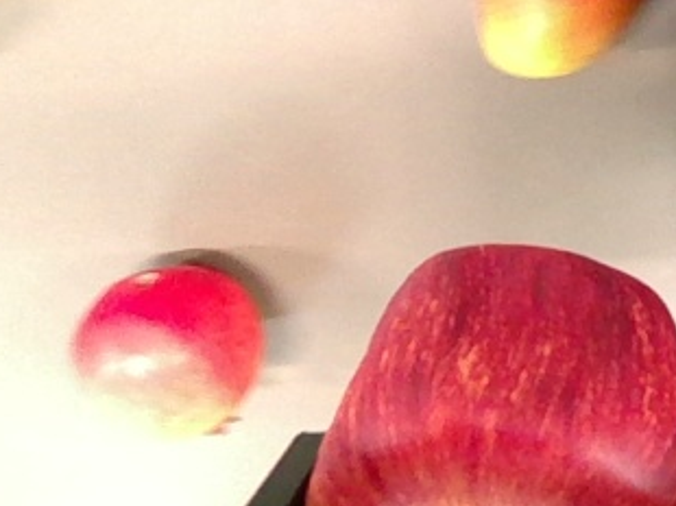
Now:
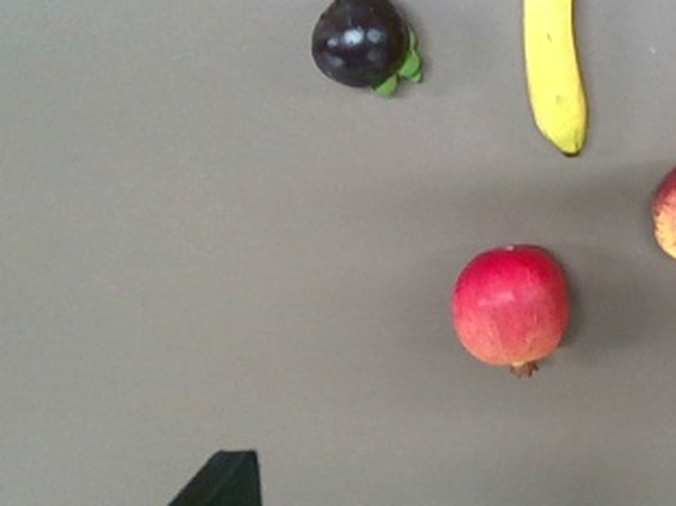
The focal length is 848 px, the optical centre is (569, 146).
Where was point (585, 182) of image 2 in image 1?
[255, 168]
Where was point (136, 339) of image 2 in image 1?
out of view
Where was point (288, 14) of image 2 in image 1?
out of view
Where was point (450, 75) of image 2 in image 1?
[1, 26]
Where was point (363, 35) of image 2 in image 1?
out of view
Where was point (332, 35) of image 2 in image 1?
out of view
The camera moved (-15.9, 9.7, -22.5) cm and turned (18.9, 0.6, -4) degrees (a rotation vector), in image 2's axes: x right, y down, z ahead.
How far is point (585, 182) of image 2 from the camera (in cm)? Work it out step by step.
In image 1: (255, 168)
Lens distortion: small
Corrected for the turn = (255, 168) rotated by (-18.9, -0.6, 4) degrees = (214, 437)
Parallax in x = 214 - 585 = -371 px
Pixels from centre = 214 - 569 = -355 px
Depth = (focal length × move right - pixels from centre × move ahead) / parallax = (848 × (-15.9) - (-355) × (-22.5)) / (-371) = (-13483.2 - 7987.5) / (-371) = -21470.7 / (-371) = 57.9 cm
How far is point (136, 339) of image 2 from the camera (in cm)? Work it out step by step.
In image 1: out of view, so can't triangulate
Depth ≈ 63.3 cm
